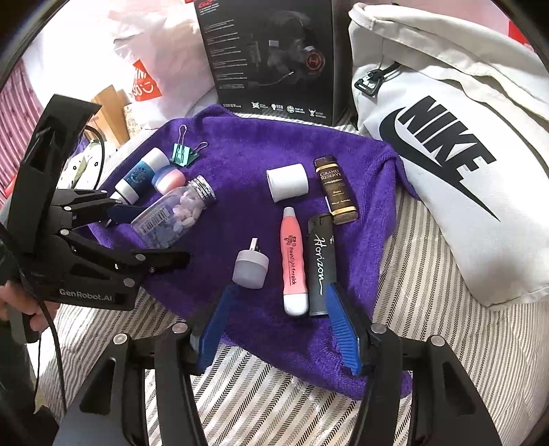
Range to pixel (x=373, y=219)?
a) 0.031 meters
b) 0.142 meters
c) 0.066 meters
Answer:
b
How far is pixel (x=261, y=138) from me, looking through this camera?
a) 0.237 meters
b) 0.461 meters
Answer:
a
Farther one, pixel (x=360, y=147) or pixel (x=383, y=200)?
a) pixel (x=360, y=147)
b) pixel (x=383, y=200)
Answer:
a
